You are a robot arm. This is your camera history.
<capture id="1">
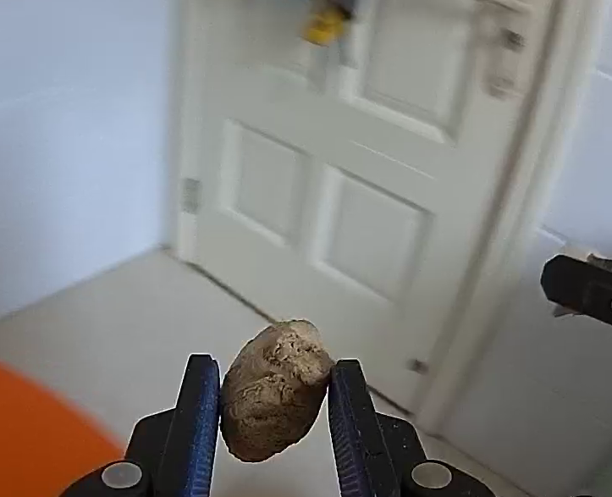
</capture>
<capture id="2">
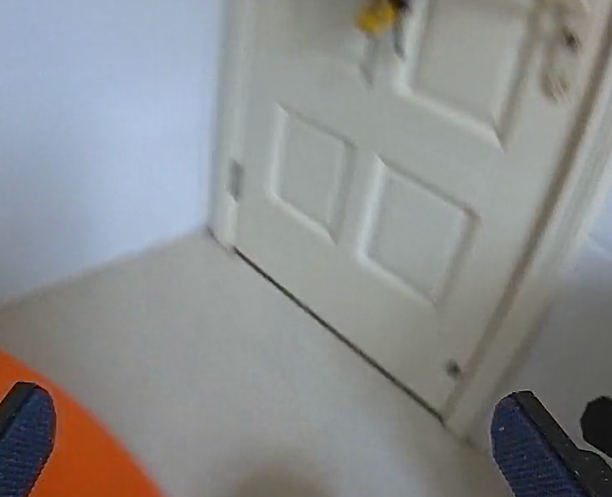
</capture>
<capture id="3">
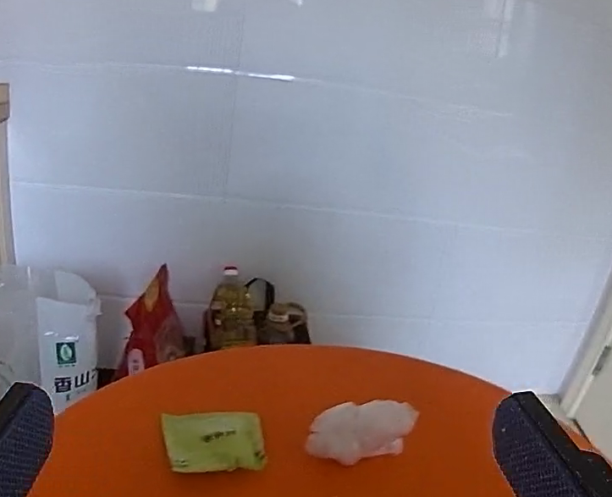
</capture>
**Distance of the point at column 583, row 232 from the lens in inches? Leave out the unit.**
45.4

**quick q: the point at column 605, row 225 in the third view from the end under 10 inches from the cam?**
No.

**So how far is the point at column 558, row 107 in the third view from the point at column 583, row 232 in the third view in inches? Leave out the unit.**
13.2

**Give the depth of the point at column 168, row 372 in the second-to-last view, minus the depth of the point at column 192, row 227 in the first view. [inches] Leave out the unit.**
-15.2

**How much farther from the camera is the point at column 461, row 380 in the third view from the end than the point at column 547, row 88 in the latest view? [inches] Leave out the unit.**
7.1

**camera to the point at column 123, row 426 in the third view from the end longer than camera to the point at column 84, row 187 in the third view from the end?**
No.

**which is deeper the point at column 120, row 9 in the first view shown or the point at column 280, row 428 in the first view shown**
point at column 120, row 9 in the first view shown

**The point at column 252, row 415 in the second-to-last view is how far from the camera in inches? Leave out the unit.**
44.2

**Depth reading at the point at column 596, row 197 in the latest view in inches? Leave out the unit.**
43.8

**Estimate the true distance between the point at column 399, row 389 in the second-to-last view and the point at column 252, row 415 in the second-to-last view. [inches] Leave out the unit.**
14.8

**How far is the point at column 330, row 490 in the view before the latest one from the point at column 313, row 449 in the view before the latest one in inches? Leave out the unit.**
4.0

